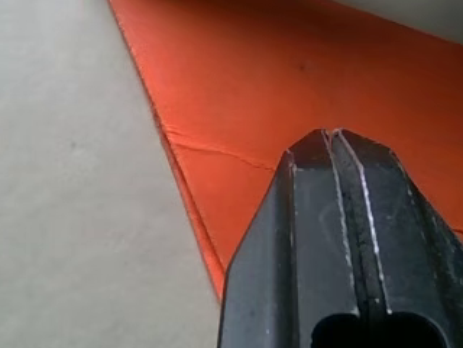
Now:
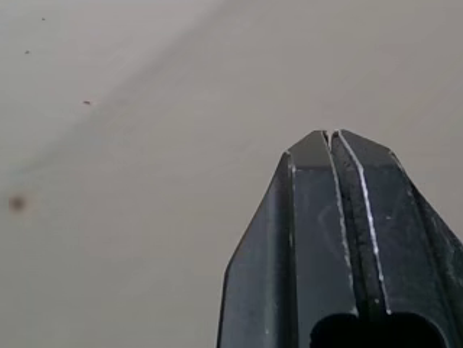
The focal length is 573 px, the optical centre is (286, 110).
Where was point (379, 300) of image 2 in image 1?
on the gripper
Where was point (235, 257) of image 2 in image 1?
on the gripper
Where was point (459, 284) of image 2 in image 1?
on the gripper
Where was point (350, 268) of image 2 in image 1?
on the gripper
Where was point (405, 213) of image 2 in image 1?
on the gripper
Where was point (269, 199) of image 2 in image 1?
on the gripper
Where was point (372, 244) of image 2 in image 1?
on the gripper
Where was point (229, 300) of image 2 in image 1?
on the gripper
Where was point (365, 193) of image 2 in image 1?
on the gripper
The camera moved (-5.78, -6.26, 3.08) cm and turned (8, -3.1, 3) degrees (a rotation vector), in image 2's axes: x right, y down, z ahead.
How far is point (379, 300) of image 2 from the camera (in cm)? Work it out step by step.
Same point in image 1: it moves with the camera, so can't triangulate
Depth ≈ 6.0 cm
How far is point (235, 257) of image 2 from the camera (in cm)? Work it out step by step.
Same point in image 1: it moves with the camera, so can't triangulate
Depth ≈ 7.0 cm
